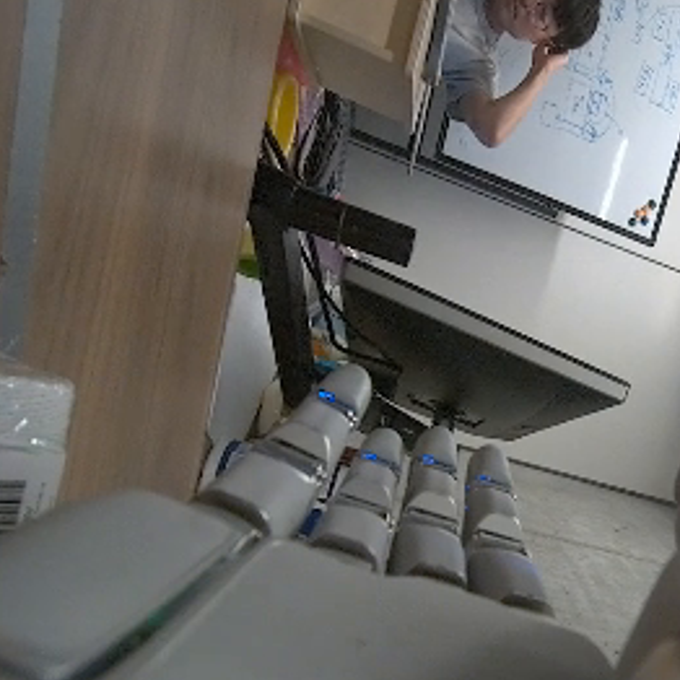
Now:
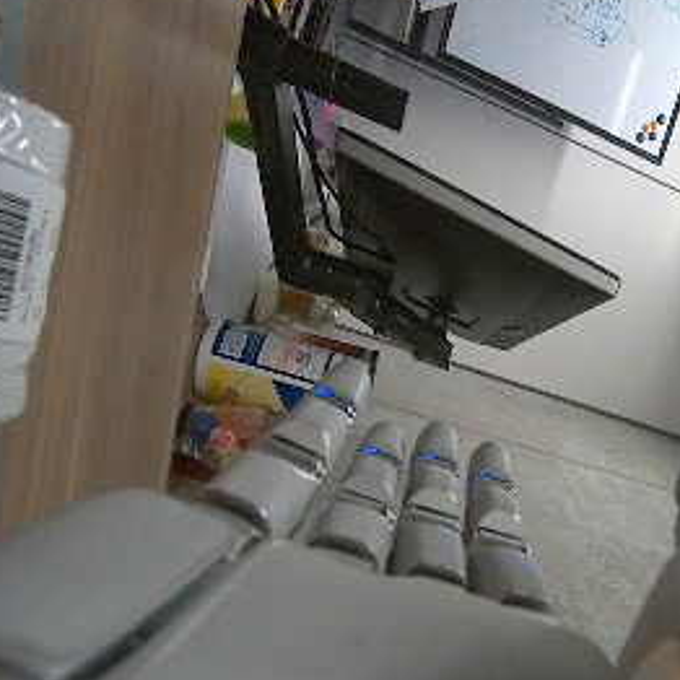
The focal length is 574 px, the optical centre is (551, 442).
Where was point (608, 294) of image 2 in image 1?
[616, 399]
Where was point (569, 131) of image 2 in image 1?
[563, 218]
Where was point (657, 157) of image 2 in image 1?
[650, 239]
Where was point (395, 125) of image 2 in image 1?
[402, 261]
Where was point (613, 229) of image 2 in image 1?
[610, 308]
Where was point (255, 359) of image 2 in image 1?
hidden
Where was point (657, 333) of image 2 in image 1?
[658, 405]
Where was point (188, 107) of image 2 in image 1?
[197, 275]
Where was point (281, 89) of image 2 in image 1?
[289, 233]
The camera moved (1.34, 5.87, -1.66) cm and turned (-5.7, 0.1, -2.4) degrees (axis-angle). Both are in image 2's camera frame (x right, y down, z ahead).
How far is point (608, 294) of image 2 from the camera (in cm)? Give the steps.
In image 1: (616, 399)
Lens distortion: small, but non-square pixels can throw off triangulation
Depth: about 75.1 cm
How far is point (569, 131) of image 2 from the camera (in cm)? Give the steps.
In image 1: (563, 218)
Lens distortion: small, but non-square pixels can throw off triangulation
Depth: about 204.5 cm
